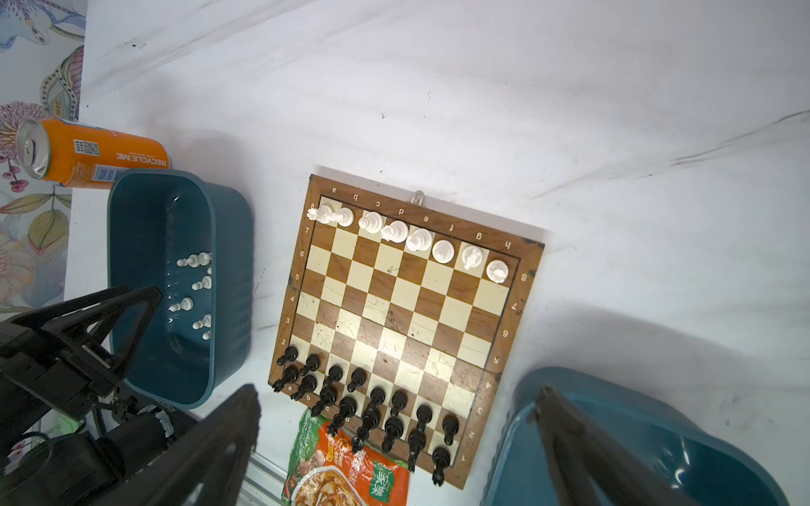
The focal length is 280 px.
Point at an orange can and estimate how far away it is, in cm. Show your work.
Pixel: (94, 157)
Edges: (85, 188), (98, 128)
Span in the image = √((98 − 85)² + (188 − 128)²) = 61 px
Actual span ≈ 6.3 cm
Distance = focal length × actual span ÷ span in the image = 280 × 6.3 ÷ 61 = 28.9 cm
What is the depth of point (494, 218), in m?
0.268
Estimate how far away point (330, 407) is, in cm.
31.6
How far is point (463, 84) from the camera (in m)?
0.268
